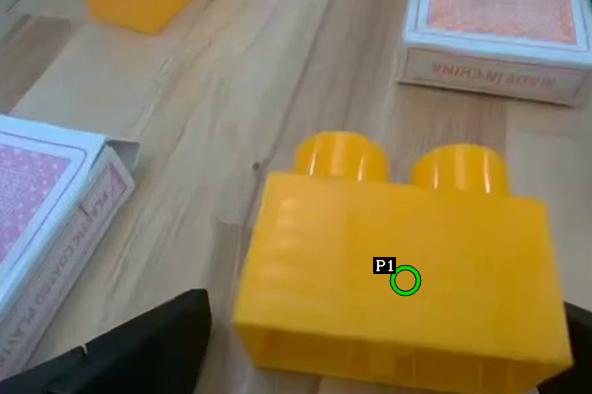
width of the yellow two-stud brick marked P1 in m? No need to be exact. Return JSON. {"answer_m": 0.06}
